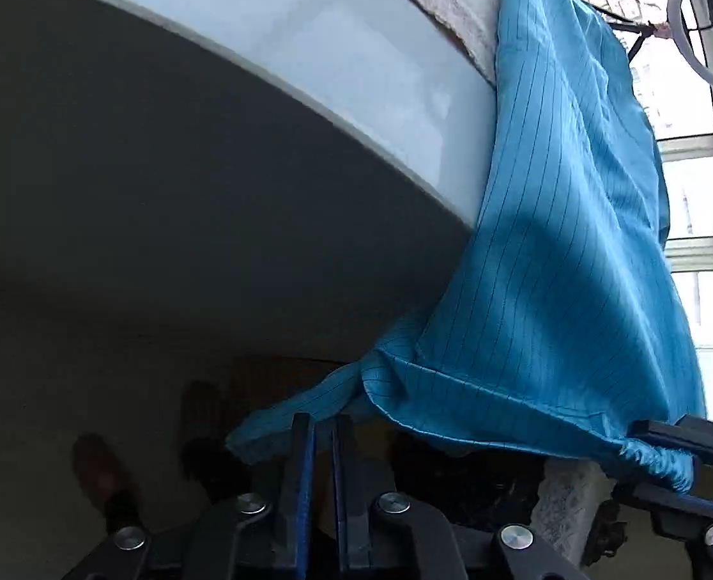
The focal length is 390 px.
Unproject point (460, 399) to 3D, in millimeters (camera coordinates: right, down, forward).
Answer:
(33, 34, 118)

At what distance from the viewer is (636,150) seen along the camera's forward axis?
0.439 meters

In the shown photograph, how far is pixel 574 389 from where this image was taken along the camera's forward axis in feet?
0.421

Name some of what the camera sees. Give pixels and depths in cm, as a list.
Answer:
- blue pinstriped garment (556, 240): 12.3 cm

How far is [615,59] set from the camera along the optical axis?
1.413 feet

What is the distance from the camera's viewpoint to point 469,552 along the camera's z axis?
0.061 meters

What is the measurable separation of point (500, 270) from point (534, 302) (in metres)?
0.018

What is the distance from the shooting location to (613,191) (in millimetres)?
213

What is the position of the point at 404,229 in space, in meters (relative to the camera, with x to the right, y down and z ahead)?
(0.017, -0.021, 0.135)

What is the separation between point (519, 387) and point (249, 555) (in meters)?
0.099

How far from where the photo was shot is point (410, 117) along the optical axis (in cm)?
11.1

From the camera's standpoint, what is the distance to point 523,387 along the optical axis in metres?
0.122

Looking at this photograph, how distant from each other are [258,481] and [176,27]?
4.18 inches

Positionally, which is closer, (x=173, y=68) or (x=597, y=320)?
(x=173, y=68)

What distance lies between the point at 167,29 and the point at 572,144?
15.9 centimetres

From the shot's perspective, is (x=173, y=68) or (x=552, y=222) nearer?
(x=173, y=68)

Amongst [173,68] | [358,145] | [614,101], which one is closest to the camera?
[173,68]

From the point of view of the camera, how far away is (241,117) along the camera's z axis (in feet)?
0.307
